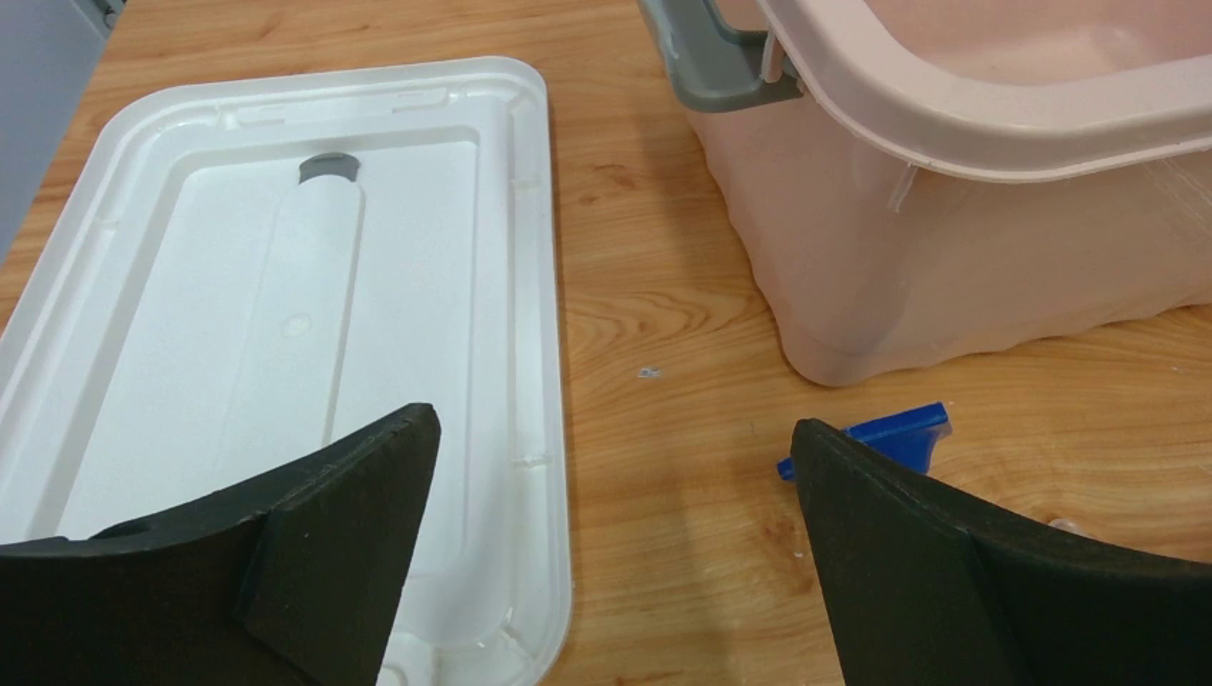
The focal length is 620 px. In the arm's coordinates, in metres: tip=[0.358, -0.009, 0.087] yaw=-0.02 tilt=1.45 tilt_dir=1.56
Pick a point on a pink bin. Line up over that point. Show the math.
Pink bin: at (988, 129)
Going straight down, the gripper lands at: (629, 521)
Offset right in the picture ≈ 0.065 m
Offset up in the picture ≈ 0.018 m
Picture right, in the arm's axes = (cos(yaw), sin(yaw)) = (cos(-0.02), sin(-0.02)) = (1.000, -0.020)
Picture up, in the arm's axes = (-sin(yaw), cos(yaw)) = (0.020, 1.000)
Move = offset right · picture right + offset up · picture up = 0.065 · (1.000, -0.020) + 0.018 · (0.020, 1.000) = (0.065, 0.017) m
New position = tip + move = (0.358, -0.009) + (0.065, 0.017) = (0.423, 0.008) m
Distance to move = √(0.065² + 0.017²) = 0.067 m
Lined up to begin with (within 0.02 m)? 0.067 ≥ 0.02, so no
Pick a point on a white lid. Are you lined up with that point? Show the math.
White lid: at (543, 286)
Going straight down, the gripper lands at: (629, 521)
Offset right in the picture ≈ -0.034 m
Offset up in the picture ≈ 0.089 m
Picture right, in the arm's axes = (cos(yaw), sin(yaw)) = (cos(-0.02), sin(-0.02)) = (1.000, -0.020)
Picture up, in the arm's axes = (-sin(yaw), cos(yaw)) = (0.020, 1.000)
Move = offset right · picture right + offset up · picture up = -0.034 · (1.000, -0.020) + 0.089 · (0.020, 1.000) = (-0.032, 0.090) m
New position = tip + move = (0.358, -0.009) + (-0.032, 0.090) = (0.326, 0.081) m
Distance to move = √((-0.032)² + 0.090²) = 0.096 m
Lined up (within 0.02 m)? 0.096 ≥ 0.02, so no
